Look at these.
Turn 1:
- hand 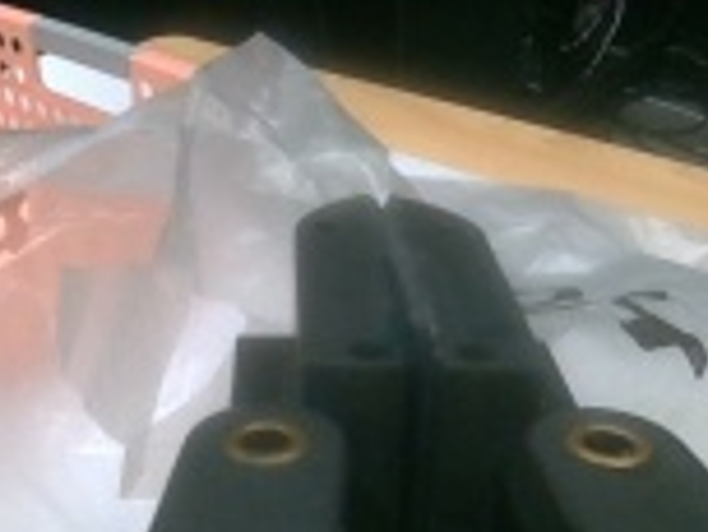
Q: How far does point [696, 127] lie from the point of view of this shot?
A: 1.99 m.
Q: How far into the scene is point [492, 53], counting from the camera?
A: 1.78 m.
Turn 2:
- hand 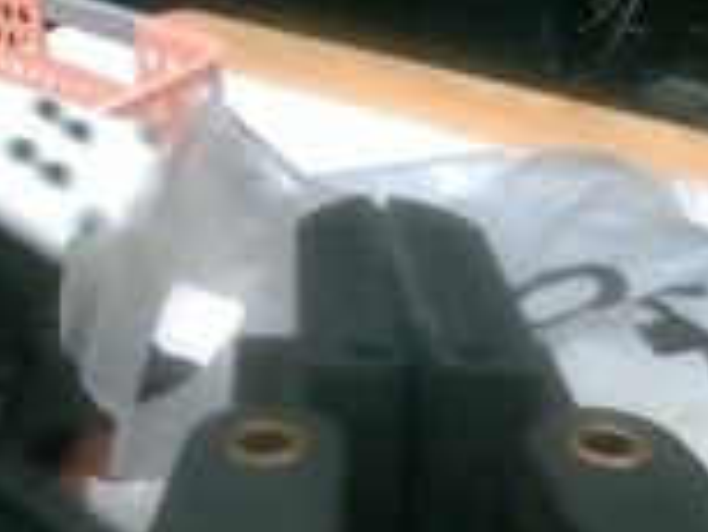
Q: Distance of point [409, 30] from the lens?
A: 1.56 m.
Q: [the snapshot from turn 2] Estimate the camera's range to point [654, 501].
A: 0.07 m.
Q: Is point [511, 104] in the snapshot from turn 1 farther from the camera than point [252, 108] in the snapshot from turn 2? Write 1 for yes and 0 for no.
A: 1
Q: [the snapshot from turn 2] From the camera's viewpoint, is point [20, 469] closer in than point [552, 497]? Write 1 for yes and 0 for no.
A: 0
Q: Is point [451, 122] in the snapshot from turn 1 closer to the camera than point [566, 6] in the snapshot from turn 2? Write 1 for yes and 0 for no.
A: 1
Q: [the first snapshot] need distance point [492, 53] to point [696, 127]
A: 0.48 m.
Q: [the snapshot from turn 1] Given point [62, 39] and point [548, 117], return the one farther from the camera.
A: Point [548, 117].
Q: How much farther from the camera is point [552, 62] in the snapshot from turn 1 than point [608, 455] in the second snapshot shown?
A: 1.88 m.
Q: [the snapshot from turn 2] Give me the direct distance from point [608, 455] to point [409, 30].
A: 1.54 m.
